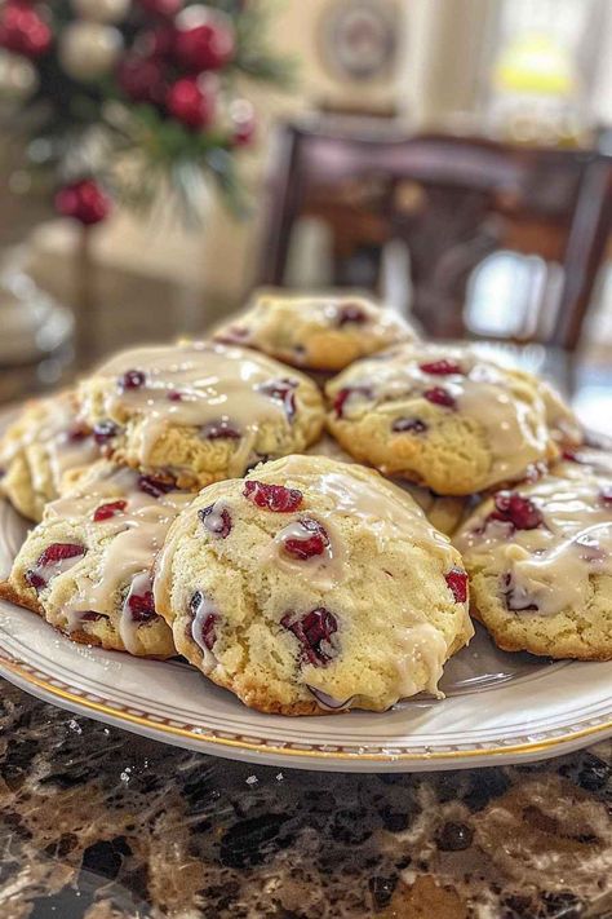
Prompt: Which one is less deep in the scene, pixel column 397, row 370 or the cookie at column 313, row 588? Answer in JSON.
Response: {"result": "cookie at column 313, row 588"}

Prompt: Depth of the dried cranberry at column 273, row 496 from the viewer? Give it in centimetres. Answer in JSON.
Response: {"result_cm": 34.9}

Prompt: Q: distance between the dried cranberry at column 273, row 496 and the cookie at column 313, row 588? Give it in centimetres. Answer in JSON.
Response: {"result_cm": 2.6}

